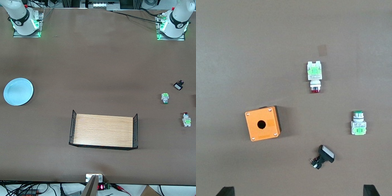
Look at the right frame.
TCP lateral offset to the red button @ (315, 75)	right by 0.5 inches
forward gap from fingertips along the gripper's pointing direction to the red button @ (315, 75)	16.4 inches
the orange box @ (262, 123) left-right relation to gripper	left
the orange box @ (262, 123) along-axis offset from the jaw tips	15.4 inches
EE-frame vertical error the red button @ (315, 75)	up by 4.5 inches
